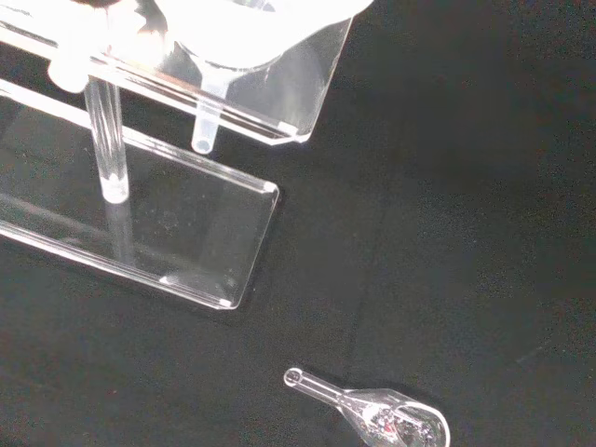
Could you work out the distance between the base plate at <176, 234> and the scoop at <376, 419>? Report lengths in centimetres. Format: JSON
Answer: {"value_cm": 17.2}
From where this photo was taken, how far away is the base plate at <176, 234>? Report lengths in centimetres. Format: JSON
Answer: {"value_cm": 37.3}
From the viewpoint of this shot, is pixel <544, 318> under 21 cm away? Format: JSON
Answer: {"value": false}
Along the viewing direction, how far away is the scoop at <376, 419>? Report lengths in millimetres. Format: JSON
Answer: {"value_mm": 346}
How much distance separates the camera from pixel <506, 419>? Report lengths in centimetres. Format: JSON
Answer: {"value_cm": 37.5}
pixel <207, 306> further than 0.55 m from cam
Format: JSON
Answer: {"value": false}
